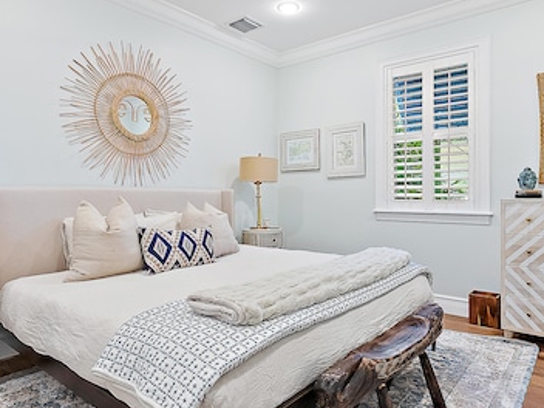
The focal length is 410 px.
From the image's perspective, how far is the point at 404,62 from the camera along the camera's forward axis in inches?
156

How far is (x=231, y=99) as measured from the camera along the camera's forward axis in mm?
4371

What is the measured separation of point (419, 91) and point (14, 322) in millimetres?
3655

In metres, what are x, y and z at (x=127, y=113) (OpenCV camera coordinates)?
(-1.19, -0.74, 3.39)

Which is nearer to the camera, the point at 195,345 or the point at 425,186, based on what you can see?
the point at 195,345

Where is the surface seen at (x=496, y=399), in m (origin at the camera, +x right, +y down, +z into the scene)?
(1.18, 1.02, 2.18)

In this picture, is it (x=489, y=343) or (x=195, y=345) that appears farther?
(x=489, y=343)

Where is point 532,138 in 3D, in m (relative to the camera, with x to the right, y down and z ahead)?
(2.08, -0.52, 3.31)

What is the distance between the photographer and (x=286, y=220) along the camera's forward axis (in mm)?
4873

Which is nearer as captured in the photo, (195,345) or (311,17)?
(195,345)

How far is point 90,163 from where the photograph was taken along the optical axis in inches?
126

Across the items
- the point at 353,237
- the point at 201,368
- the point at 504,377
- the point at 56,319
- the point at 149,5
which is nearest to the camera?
the point at 201,368

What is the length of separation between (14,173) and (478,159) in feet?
11.8

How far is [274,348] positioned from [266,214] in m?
3.38

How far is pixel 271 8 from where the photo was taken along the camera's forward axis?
145 inches

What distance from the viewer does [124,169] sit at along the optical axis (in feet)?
11.1

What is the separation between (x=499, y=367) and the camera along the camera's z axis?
2576 millimetres

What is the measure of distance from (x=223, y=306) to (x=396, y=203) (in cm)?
288

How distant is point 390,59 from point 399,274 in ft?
7.99

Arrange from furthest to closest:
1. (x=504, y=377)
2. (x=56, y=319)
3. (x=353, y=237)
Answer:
1. (x=353, y=237)
2. (x=504, y=377)
3. (x=56, y=319)

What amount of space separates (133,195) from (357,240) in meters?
2.28

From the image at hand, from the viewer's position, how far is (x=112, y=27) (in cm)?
330

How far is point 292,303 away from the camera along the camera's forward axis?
1699 mm
